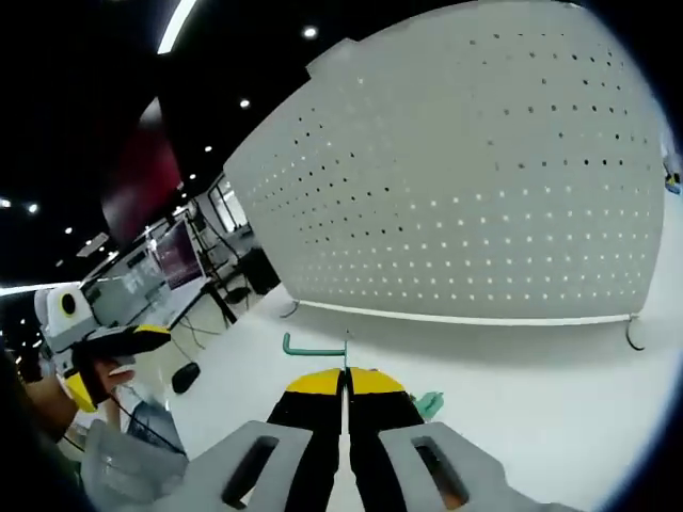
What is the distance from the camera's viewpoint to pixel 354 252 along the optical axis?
337 millimetres

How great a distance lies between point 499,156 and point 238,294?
11.175ft

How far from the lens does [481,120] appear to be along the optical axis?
146mm

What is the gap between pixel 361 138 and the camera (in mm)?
226

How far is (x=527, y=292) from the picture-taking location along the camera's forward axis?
205 mm

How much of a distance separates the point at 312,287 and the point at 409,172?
1.035 ft

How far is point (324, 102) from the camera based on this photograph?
21.9cm

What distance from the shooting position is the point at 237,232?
5491 millimetres

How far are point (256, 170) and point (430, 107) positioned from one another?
12.09 inches

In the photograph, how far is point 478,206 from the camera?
0.20m

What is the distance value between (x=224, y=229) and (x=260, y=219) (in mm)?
6656

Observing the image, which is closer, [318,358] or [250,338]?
[318,358]

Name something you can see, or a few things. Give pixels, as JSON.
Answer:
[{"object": "green hook", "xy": [313, 352]}]

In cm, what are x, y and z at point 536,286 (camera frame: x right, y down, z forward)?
(22.5, 2.6, 19.4)

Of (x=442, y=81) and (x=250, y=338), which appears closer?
(x=442, y=81)

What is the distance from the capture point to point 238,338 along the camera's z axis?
0.50 metres

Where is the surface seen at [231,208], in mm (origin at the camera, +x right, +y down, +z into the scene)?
(-3267, -1597, 5739)

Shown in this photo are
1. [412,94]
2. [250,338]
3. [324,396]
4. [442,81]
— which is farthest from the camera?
[250,338]
